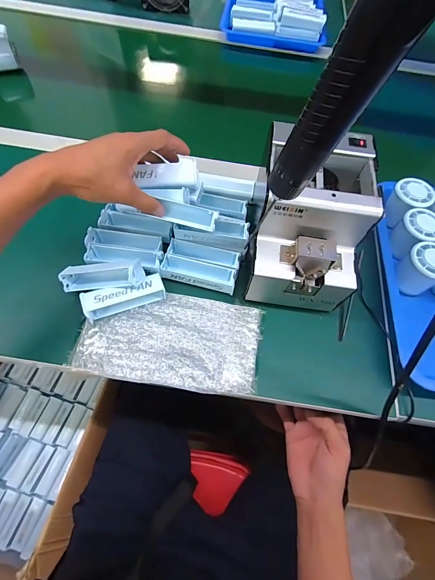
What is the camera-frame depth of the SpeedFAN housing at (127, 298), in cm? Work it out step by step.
Edge pixels: (82, 308), (164, 287)
True size across the view: about 11.0 cm
Apparent size = sqrt((164 - 82)^2 + (308 - 287)^2) = 85 px
Focal length: about 300 px
Distance from the camera = focal length * true size / apparent size = 300 * 11.0 / 85 = 38.8 cm
